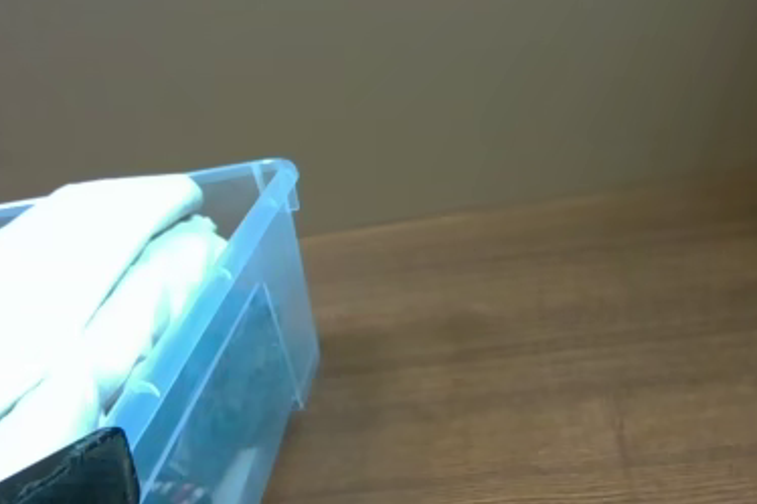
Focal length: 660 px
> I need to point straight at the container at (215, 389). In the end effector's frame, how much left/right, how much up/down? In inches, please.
Move the gripper 4.5in to the left and 4.6in down.
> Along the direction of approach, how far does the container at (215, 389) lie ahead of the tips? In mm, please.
Roughly 162mm.
